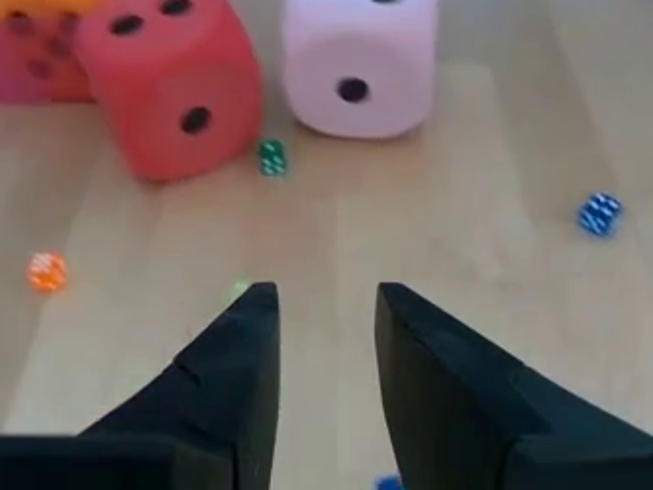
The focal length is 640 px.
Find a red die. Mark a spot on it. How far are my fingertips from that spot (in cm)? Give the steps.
Where the fingertips would meet: pixel (319, 311), depth ≈ 11.0 cm
Red die: pixel (165, 53), depth ≈ 32.1 cm
Ahead = object depth - fingertip depth = 32.1 - 11.0 = 21.1 cm
Right of the fingertips ≈ -5.8 cm
Down from the fingertips ≈ -9.3 cm
Distance = √(ahead² + right² + down²) = √(21.1² + (-5.8)² + (-9.3)²) = 23.8 cm
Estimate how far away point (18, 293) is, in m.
0.319
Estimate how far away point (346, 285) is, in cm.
30.3
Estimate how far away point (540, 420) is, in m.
0.062
